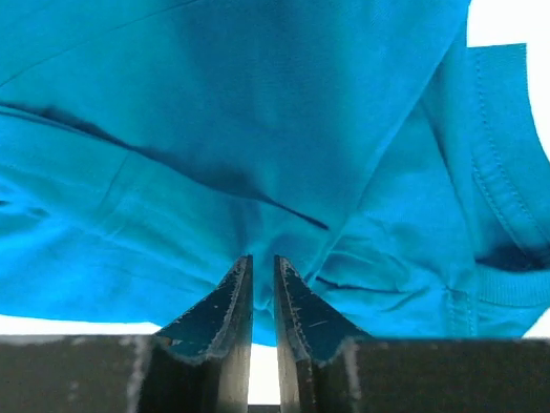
What is the depth value of the surface at [237, 157] (centimeters)? A rough figure will do. Leave out the unit. -> 16
Depth estimate for the surface at [42, 277], please. Answer in centimeters. A rough figure will do. Leave out the unit. -> 21
quick check: the surface at [206, 331] or the surface at [411, 55] closer to cam? -> surface at [206, 331]
Give the depth of the surface at [418, 124] relative to the camera. Answer in centimeters. A rough figure will do. Leave out the unit. -> 14
Between the surface at [202, 143] and the surface at [470, 73], which is further from where the shot was taken? -> surface at [202, 143]
Taking depth into account, what's the distance between the surface at [206, 331] and the surface at [418, 124] (centimeters)? A rough figure will do. Leave out the unit. -> 10
Please estimate how far the surface at [202, 143] lies from the surface at [470, 73]. Answer in centimeters. A rough figure will do. Leave out the unit. -> 10
Say how far the surface at [237, 157] is from the surface at [42, 277]. Answer in centimeters. A rough figure will do. Leave out the unit. -> 13
